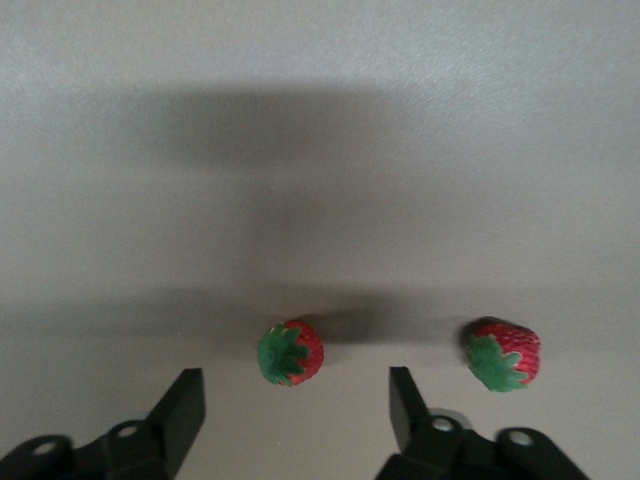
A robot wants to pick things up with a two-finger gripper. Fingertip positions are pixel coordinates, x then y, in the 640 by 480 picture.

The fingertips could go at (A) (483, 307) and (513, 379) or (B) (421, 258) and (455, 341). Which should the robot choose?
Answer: A

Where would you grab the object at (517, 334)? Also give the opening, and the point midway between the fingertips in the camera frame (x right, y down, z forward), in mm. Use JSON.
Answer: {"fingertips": [[435, 368], [567, 321]], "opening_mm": 68, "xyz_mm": [89, 52, 193]}

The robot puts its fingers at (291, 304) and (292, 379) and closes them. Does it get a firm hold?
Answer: Yes

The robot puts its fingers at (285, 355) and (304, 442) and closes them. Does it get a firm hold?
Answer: No

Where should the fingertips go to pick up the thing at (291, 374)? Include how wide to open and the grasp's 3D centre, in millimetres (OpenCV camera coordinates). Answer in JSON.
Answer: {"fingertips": [[230, 325], [354, 362]], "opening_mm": 67, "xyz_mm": [-16, 53, 201]}

